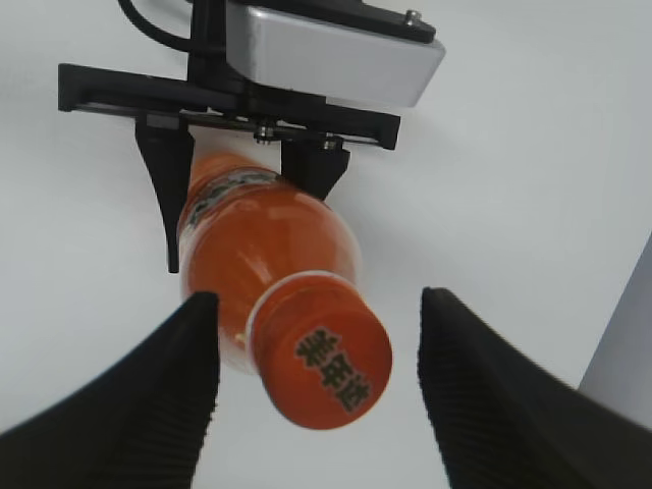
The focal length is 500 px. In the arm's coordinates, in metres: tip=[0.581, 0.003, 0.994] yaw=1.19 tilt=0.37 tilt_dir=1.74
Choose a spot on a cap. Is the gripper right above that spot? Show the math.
Cap: pixel (328, 365)
Spot straight below the gripper: (323, 330)
Gap right in the image ≈ -0.004 m
Gap up in the image ≈ -0.001 m
Image right, in the arm's axes = (cos(yaw), sin(yaw)) = (cos(1.19), sin(1.19)) = (0.372, 0.928)
Image up, in the arm's axes = (-sin(yaw), cos(yaw)) = (-0.928, 0.372)
Move = gap right × image right + gap up × image up = -0.004 × (0.372, 0.928) + (-0.001) × (-0.928, 0.372) = (-0.001, -0.004) m
Target = tip + move = (0.581, 0.003) + (-0.001, -0.004) = (0.580, -0.001) m
Distance to move = √((-0.001)² + (-0.004)²) = 0.004 m
Lined up (within 0.02 m)? 0.004 < 0.02, so yes
